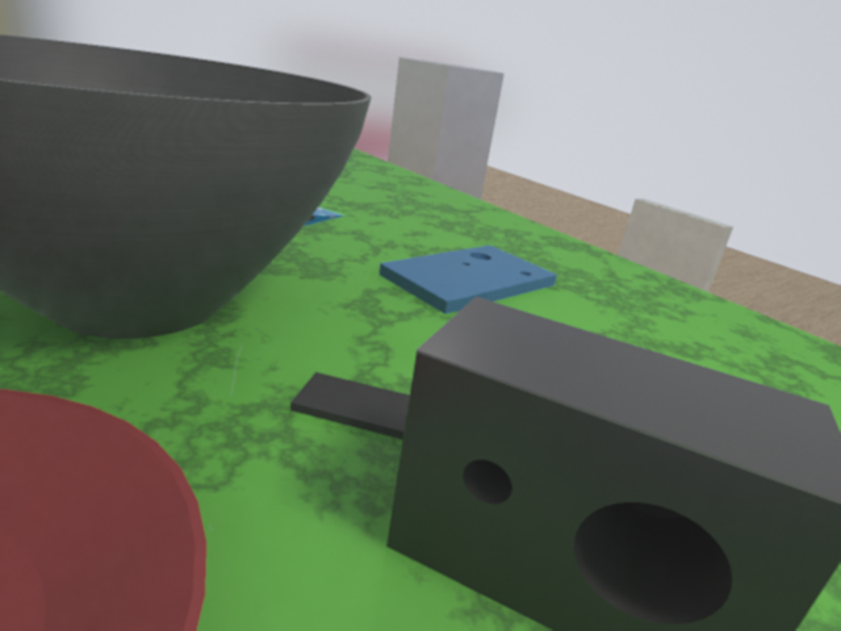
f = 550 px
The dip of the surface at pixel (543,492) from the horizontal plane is 90°.
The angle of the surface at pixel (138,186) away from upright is 22°.
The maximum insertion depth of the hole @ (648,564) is 2 in.
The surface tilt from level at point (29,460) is 32°.
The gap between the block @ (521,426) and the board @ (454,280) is 6 in.
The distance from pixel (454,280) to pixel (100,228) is 9 in.
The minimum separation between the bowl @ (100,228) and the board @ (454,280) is 3 in.
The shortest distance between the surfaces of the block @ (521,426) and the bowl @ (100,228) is 4 in.
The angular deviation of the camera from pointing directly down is 65°.
